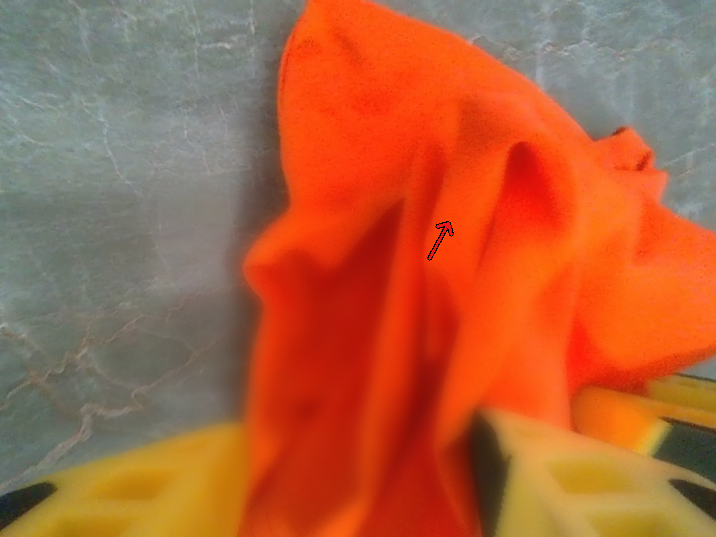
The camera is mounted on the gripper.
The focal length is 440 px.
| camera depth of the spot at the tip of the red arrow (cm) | 10.3 |
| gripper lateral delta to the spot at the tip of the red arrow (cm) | 2.1 right |
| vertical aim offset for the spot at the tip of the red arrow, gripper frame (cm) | 3.7 up |
